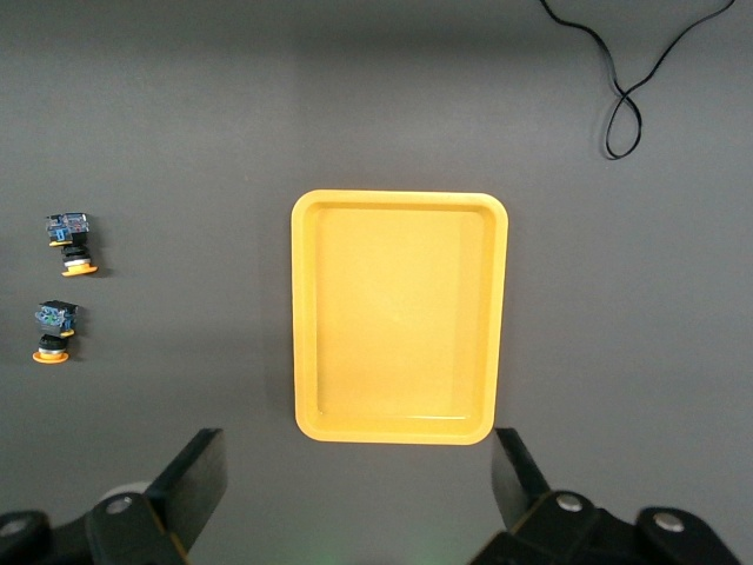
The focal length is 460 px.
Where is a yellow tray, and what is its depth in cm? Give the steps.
Position in the image: (398, 271)
Edge pixels: (393, 441), (400, 192)
Apparent size = √((400 - 393)² + (441 - 192)²) = 249 px
Actual size ≈ 33.2 cm
Distance = focal length × actual size / apparent size = 460 × 33.2 / 249 = 61.3 cm
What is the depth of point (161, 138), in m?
0.576
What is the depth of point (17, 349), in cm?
63.7
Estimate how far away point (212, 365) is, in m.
0.632
